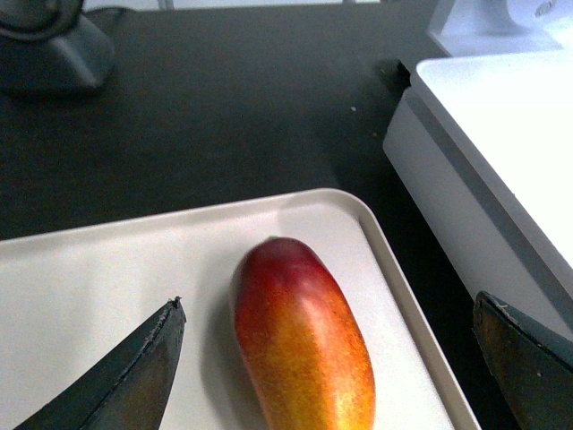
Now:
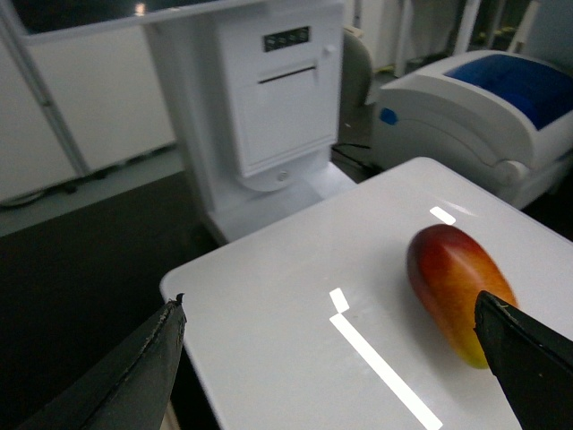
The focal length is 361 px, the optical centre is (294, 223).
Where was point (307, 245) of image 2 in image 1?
out of view
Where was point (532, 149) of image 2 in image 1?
out of view
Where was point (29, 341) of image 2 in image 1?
[192, 121]
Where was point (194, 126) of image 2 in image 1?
out of view
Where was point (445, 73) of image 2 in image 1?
out of view
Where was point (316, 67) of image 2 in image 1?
out of view
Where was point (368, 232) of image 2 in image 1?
out of view
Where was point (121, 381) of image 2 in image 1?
on the gripper
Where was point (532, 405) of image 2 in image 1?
on the gripper
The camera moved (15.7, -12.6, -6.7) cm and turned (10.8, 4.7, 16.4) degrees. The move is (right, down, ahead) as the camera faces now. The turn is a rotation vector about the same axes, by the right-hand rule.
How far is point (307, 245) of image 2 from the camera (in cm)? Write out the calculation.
Same point in image 1: out of view, so can't triangulate
Depth by eye ≈ 35.6 cm
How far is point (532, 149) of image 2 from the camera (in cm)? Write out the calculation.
Same point in image 1: out of view, so can't triangulate
Depth by eye ≈ 38.5 cm
